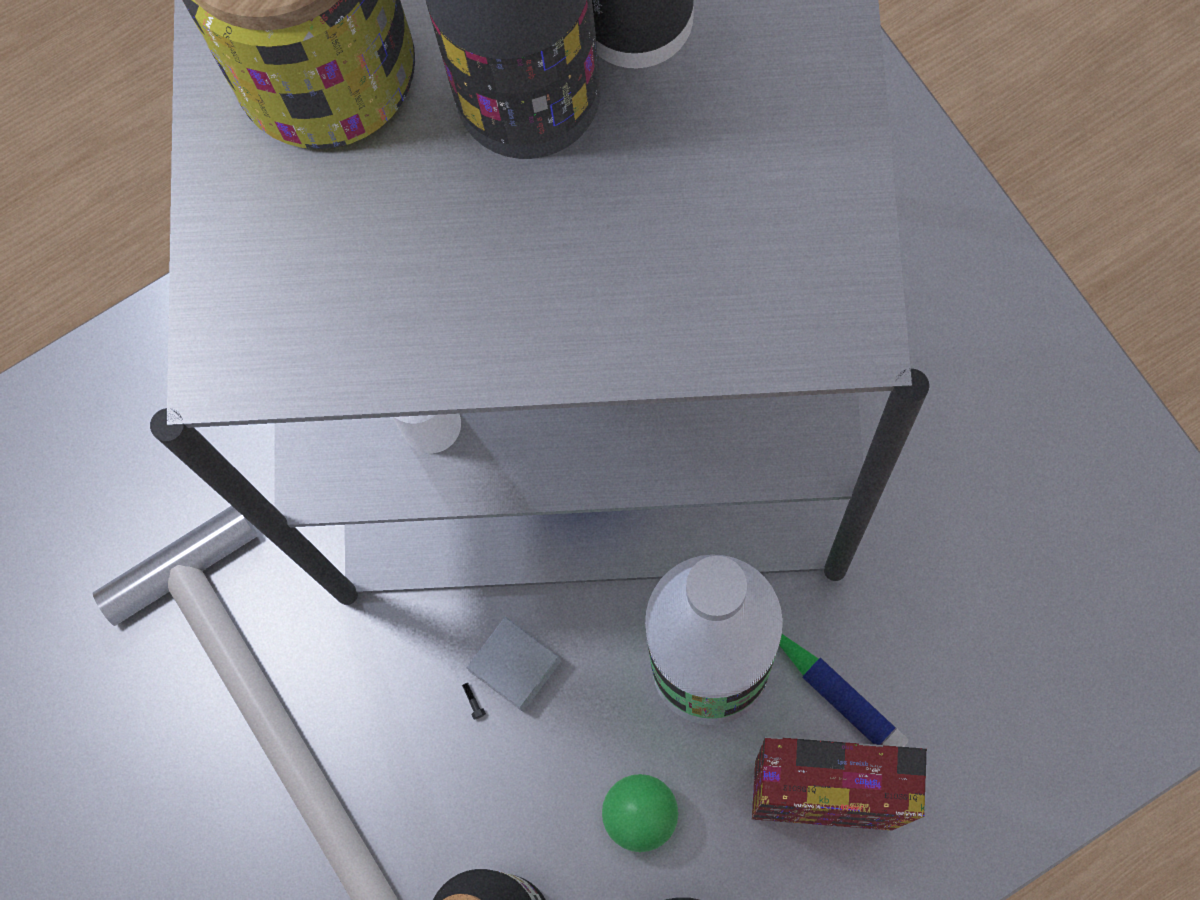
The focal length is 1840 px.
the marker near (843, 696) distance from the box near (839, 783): 6.5 in.
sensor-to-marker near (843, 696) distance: 46.1 in.
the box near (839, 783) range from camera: 39.8 in.
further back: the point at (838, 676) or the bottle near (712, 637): The point at (838, 676).
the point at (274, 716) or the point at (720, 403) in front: The point at (720, 403).
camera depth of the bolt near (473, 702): 46.9 in.
